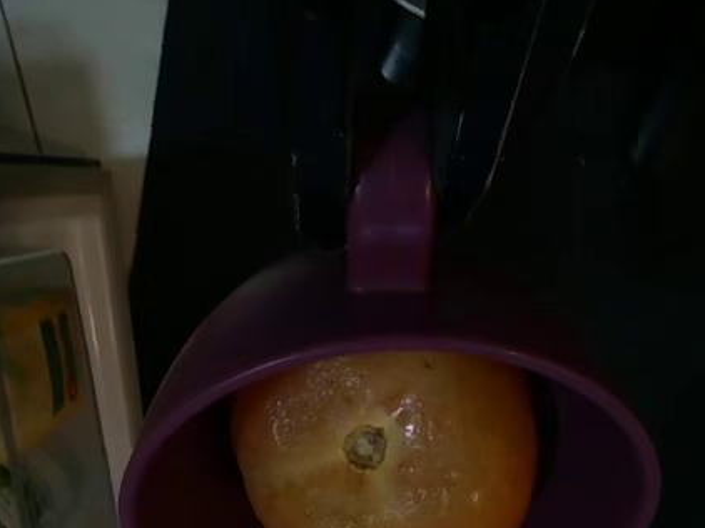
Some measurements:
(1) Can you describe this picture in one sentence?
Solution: A round yellow-orange fruit or vegetable with a brownish stem scar sits inside a purple cup-like container with a handle, against a dark surface with pale tiles and a light-framed object at the left.
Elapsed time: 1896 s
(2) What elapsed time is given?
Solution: 1896 s
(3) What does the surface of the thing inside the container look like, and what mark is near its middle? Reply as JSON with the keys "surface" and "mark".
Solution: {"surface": "smooth and shiny with small glints", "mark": "rough brownish stem scar"}
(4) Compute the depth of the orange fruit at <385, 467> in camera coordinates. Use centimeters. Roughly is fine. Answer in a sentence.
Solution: The orange fruit at <385, 467> appears at a camera distance of 12 centimetres.
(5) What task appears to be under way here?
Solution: The gripper seems to be holding or moving a container by its handle with a round piece of produce inside.
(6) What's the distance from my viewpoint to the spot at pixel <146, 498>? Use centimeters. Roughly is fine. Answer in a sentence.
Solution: From the viewpoint of this photo, the spot at pixel <146, 498> is 12 centimetres away.
